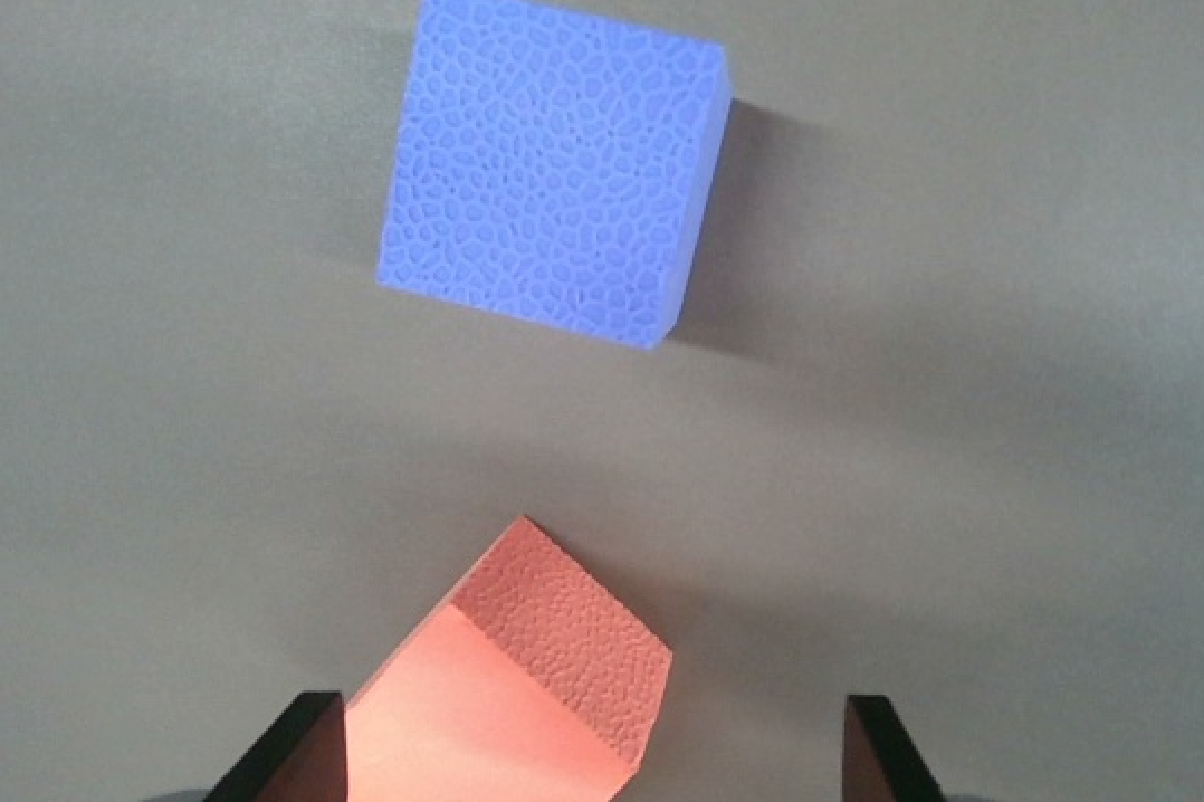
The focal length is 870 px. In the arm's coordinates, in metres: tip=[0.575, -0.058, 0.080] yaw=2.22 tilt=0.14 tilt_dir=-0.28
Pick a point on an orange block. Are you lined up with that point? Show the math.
Orange block: pixel (512, 731)
Spot straight below the gripper: (645, 584)
Gap right in the picture ≈ -0.023 m
Gap up in the picture ≈ -0.014 m
Picture right, in the arm's axes = (cos(yaw), sin(yaw)) = (cos(2.22), sin(2.22)) = (-0.605, 0.797)
Picture up, in the arm's axes = (-sin(yaw), cos(yaw)) = (-0.797, -0.605)
Move = gap right × picture right + gap up × picture up = -0.023 × (-0.605, 0.797) + (-0.014) × (-0.797, -0.605) = (0.025, -0.010) m
New position = tip + move = (0.575, -0.058) + (0.025, -0.010) = (0.600, -0.068) m
Length of the move = √(0.025² + (-0.010)²) = 0.027 m
Lined up (within 0.02 m)? 0.027 ≥ 0.02, so no
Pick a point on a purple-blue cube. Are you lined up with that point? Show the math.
Purple-blue cube: pixel (555, 166)
Spot straight below the gripper: (645, 584)
Gap right in the picture ≈ -0.008 m
Gap up in the picture ≈ 0.109 m
Picture right, in the arm's axes = (cos(yaw), sin(yaw)) = (cos(2.22), sin(2.22)) = (-0.605, 0.797)
Picture up, in the arm's axes = (-sin(yaw), cos(yaw)) = (-0.797, -0.605)
Move = gap right × picture right + gap up × picture up = -0.008 × (-0.605, 0.797) + 0.109 × (-0.797, -0.605) = (-0.082, -0.072) m
New position = tip + move = (0.575, -0.058) + (-0.082, -0.072) = (0.493, -0.130) m
Length of the move = √((-0.082)² + (-0.072)²) = 0.109 m
Lined up (within 0.02 m)? 0.109 ≥ 0.02, so no
